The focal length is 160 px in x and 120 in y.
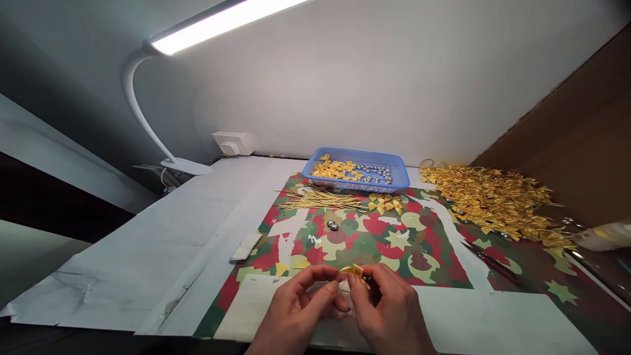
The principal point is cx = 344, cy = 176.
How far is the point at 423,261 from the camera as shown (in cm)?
28.4

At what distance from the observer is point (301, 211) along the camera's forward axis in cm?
35.4

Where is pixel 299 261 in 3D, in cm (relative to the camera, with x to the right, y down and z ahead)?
(-7.7, 19.2, 26.8)

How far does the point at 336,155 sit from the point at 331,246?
0.356 m

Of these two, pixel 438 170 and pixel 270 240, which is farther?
pixel 438 170

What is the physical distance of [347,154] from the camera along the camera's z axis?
52.3 centimetres

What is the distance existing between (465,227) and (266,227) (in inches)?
16.87

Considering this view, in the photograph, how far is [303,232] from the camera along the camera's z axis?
0.311 meters

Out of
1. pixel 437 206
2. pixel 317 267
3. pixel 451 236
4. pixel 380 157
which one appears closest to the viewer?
pixel 317 267

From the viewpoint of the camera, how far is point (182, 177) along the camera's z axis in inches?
17.98

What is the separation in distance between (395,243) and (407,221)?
7.4cm

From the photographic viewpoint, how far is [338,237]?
0.309 m

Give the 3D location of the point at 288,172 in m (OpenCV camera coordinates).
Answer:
(-0.169, -0.014, 0.474)

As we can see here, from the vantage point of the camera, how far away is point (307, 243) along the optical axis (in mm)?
294

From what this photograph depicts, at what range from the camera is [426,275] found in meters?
0.265

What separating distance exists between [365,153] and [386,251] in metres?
0.363

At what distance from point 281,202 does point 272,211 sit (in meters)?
0.033

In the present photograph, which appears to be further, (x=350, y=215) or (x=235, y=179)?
(x=235, y=179)

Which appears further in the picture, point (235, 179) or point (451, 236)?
point (235, 179)

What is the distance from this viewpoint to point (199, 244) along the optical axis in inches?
11.02

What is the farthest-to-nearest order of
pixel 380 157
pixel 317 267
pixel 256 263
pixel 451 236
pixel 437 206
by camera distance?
pixel 380 157 > pixel 437 206 > pixel 451 236 > pixel 256 263 > pixel 317 267

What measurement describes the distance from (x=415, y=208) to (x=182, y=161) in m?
0.662

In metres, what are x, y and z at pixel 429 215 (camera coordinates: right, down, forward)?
(0.200, 0.124, 0.374)
